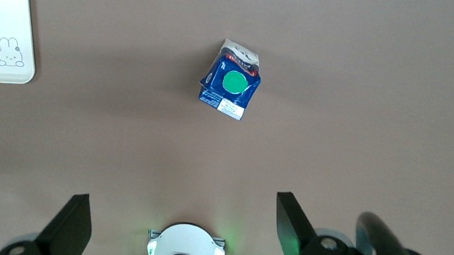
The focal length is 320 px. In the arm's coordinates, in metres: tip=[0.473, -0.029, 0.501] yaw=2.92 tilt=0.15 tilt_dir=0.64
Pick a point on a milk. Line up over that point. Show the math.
Milk: pixel (229, 89)
Where the gripper would land: (215, 75)
Error right in the picture: about 0.021 m
Error up in the picture: about -0.018 m
Picture right, in the arm's axes = (cos(yaw), sin(yaw)) = (cos(2.92), sin(2.92)) = (-0.976, 0.220)
Picture up, in the arm's axes = (-sin(yaw), cos(yaw)) = (-0.220, -0.976)
Move = error right * picture right + error up * picture up = 0.021 * (-0.976, 0.220) + (-0.018) * (-0.220, -0.976) = (-0.017, 0.022) m
Target = tip + move = (0.473, -0.029) + (-0.017, 0.022) = (0.456, -0.007) m
Distance to move = sqrt((-0.017)^2 + 0.022^2) = 0.028 m
Already lined up (within 0.02 m)? 0.028 >= 0.02, so no
